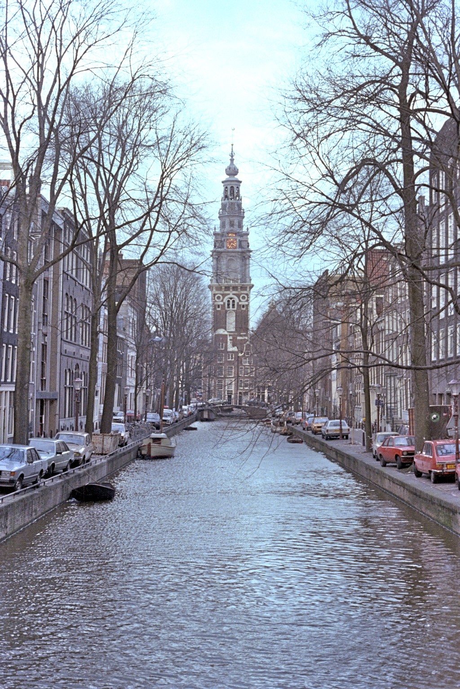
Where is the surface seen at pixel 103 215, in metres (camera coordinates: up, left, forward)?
(5.07, 4.93, 38.41)

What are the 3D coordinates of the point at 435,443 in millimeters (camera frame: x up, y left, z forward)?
(-3385, -7007, 33375)

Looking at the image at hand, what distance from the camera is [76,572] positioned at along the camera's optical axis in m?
20.4

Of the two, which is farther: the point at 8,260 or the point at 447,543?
the point at 8,260

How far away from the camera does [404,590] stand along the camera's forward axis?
739 inches

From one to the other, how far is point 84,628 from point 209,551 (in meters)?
7.70

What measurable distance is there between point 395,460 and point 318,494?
258 inches

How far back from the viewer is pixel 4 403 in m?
49.8

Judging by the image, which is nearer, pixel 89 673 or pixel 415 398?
pixel 89 673

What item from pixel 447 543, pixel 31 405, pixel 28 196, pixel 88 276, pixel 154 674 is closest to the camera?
pixel 154 674

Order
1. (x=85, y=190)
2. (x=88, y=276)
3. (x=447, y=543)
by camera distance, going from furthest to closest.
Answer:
(x=88, y=276) > (x=85, y=190) > (x=447, y=543)

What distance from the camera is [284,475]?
4584 centimetres

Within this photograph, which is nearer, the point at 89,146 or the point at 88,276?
the point at 89,146

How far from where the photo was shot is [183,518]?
2912cm

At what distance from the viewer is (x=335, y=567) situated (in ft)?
69.5

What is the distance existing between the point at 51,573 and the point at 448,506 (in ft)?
35.7

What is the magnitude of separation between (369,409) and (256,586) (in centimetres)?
3500

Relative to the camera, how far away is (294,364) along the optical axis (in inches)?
856

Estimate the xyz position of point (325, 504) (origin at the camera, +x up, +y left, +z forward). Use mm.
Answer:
(-5423, -3217, 33219)

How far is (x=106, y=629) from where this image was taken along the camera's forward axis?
1560 cm

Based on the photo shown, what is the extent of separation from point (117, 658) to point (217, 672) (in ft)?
5.15

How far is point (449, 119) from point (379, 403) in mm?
40120

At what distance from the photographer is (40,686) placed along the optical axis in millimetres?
12406
